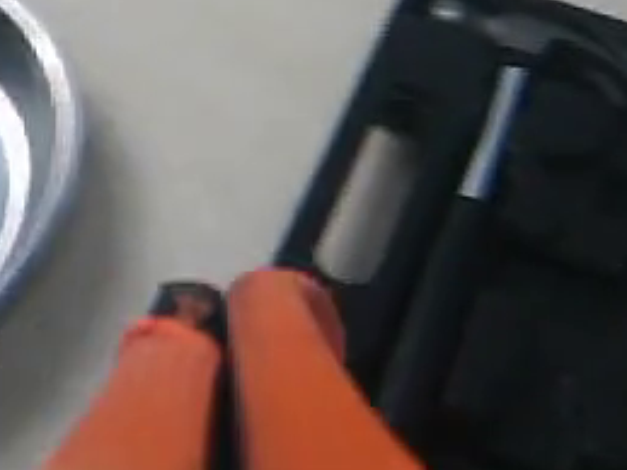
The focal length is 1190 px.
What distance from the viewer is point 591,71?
0.533 m

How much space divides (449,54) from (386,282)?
0.407 feet

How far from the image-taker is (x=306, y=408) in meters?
0.092

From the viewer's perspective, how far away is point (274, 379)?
0.096 meters

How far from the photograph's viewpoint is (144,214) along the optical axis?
1.598 ft

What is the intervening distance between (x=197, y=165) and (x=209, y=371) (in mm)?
411

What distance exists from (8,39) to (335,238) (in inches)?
6.39

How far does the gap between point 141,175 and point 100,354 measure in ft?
0.272

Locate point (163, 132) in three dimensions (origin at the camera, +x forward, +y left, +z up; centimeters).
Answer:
(51.1, 6.5, 4.4)

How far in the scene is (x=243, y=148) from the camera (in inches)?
20.13

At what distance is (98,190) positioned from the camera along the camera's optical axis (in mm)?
491

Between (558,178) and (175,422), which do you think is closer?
(175,422)

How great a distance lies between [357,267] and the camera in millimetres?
472

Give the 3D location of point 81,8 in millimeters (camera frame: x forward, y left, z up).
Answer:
(546, 109, 105)

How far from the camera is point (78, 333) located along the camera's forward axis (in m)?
0.455

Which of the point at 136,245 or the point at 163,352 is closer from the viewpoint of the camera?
the point at 163,352

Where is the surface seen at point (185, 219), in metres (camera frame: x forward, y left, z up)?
(0.488, 0.052, 0.006)

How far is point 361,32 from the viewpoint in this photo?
1.830ft

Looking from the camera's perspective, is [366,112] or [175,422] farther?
[366,112]

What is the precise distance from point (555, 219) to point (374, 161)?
0.076 meters

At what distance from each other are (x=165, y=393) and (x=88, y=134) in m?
0.425
